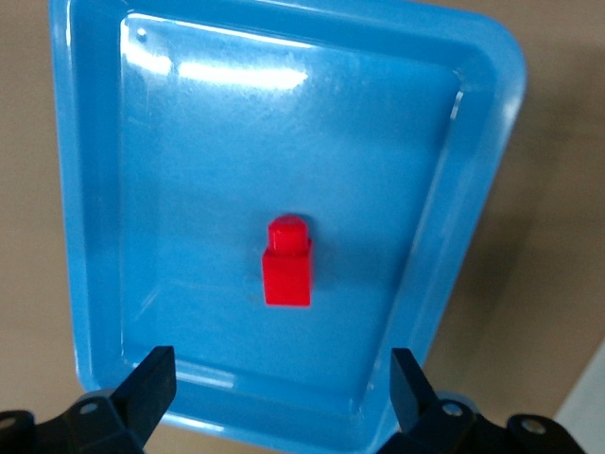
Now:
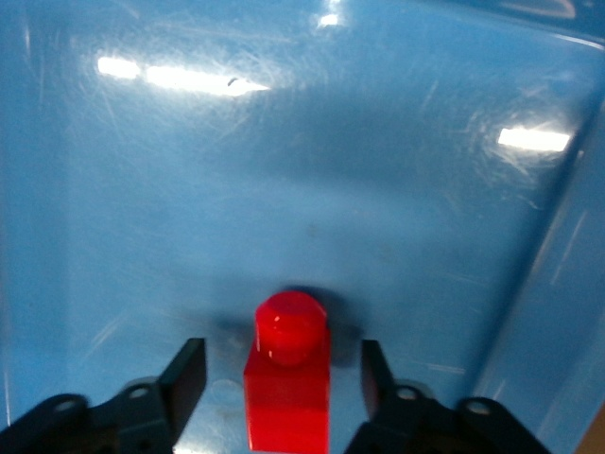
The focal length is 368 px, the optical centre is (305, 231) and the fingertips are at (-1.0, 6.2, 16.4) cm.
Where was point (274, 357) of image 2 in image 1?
[278, 250]
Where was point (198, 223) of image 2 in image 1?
[234, 177]
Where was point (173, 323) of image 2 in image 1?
[220, 238]
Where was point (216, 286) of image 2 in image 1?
[245, 215]
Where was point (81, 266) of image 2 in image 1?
[167, 204]
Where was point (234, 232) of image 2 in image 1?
[255, 182]
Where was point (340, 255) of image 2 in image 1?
[316, 194]
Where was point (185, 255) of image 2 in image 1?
[227, 196]
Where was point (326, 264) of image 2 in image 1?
[308, 199]
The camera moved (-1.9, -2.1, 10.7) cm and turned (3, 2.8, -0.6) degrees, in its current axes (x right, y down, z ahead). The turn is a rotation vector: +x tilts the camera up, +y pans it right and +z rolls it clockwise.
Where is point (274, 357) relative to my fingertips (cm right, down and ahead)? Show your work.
Same point in image 1: (278, 250)
Lens distortion: small
With the camera's turn undone = (278, 250) rotated by (-3, -2.8, 0.6) degrees = (259, 269)
Parallax in y = 269 − 357 = -88 px
Pixels from centre = 269 − 231 = 38 px
Depth = (focal length × move down − pixels from centre × move ahead) ÷ parallax = (368 × (-2.1) − 38 × 10.7) ÷ (-88) = (-772.8 − 406.6) ÷ (-88) = -1179.4 ÷ (-88) = 13.4 cm
Right of the camera = (x − centre x) × depth ÷ focal length = (274 − 305) × 13.4 ÷ 368 = -1.1 cm
Down from the camera = (y − centre y) × depth ÷ focal length = (357 − 231) × 13.4 ÷ 368 = 4.6 cm
Offset = (right, down, depth) − fingertips = (-1.1, 4.6, 13.4) − (-1.0, 6.2, 16.4) = (-0.1, -1.6, -3.0) cm
Would closing now pinch that exact spot? no
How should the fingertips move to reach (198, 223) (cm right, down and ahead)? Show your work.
Same point in image 1: (234, 177)
Lens distortion: small
With the camera's turn undone = (234, 177) rotated by (-3, -2.8, 0.6) degrees = (216, 195)
Parallax in y = 195 − 223 = -28 px
Pixels from centre = 195 − 231 = -36 px
Depth = (focal length × move down − pixels from centre × move ahead) ÷ parallax = (368 × (-2.1) − (-36) × 10.7) ÷ (-28) = (-772.8 − (-385.2)) ÷ (-28) = -387.6 ÷ (-28) = 13.8 cm
Right of the camera = (x − centre x) × depth ÷ focal length = (198 − 305) × 13.8 ÷ 368 = -4.0 cm
Down from the camera = (y − centre y) × depth ÷ focal length = (223 − 231) × 13.8 ÷ 368 = -0.3 cm
Offset = (right, down, depth) − fingertips = (-4.0, -0.3, 13.8) − (-1.0, 6.2, 16.4) = (-3.0, -6.5, -2.6) cm
Would closing now pinch that exact spot? no
